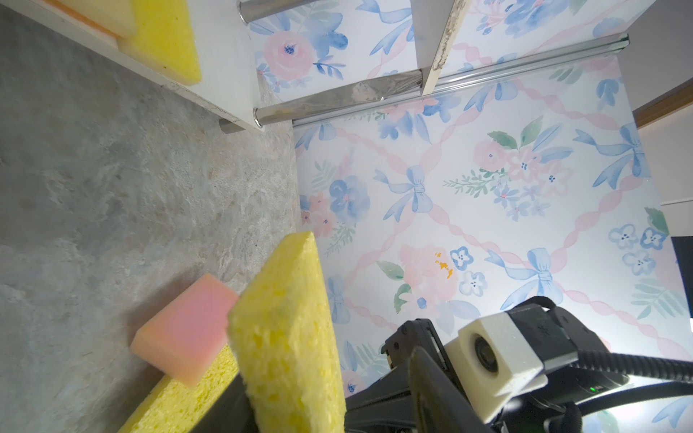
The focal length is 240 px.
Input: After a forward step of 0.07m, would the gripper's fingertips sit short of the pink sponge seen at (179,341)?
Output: yes
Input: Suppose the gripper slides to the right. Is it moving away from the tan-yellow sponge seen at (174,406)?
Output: yes
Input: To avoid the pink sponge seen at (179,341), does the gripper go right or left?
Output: right
